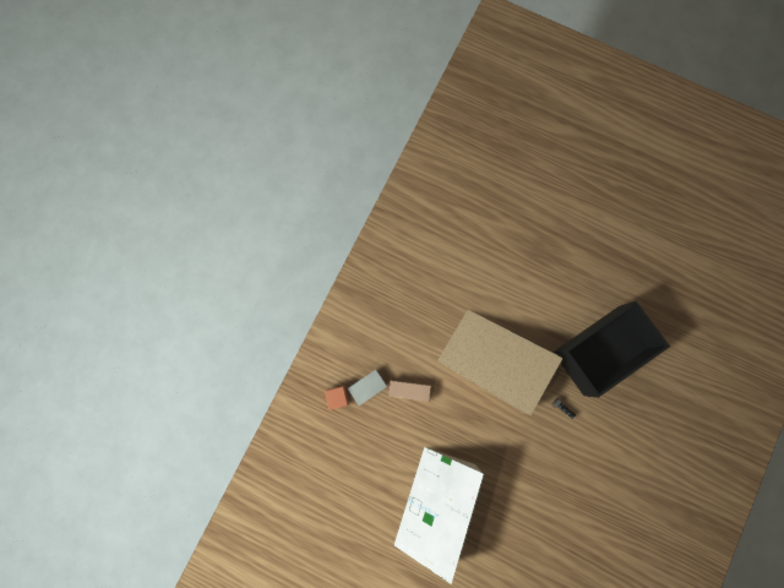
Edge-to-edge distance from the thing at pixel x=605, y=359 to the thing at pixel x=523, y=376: 0.8 centimetres
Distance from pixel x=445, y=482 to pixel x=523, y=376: 19.9 centimetres
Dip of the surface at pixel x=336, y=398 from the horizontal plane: 0 deg
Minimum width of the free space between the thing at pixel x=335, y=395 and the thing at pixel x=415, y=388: 6.5 centimetres
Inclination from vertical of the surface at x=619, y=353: 90 deg
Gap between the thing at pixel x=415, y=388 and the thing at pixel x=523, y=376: 3.9 centimetres
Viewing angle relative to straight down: 9 deg
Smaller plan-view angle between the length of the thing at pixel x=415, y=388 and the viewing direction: 79 deg
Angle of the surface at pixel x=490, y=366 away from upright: 70 deg
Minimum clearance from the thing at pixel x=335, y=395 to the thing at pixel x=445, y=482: 13.8 centimetres
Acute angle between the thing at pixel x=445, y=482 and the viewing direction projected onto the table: 22 deg
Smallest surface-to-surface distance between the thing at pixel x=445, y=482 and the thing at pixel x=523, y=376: 10.9 centimetres
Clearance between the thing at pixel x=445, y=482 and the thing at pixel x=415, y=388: 7.3 centimetres
